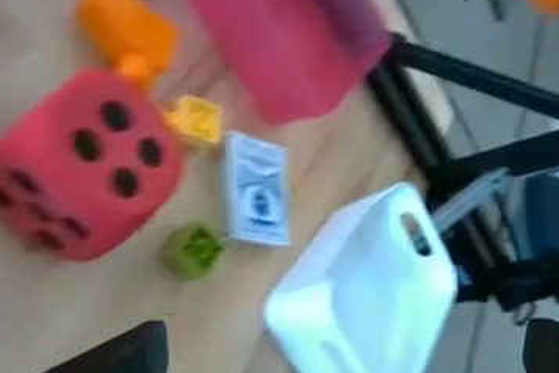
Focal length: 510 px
Tell me how wide the green die at (194, 246) is. Use mm.
39 mm

How wide is the red die at (79, 173), for grasping purposes? Use mm.
104 mm

Depth reading at the green die at (194, 246)? Use mm.
368 mm

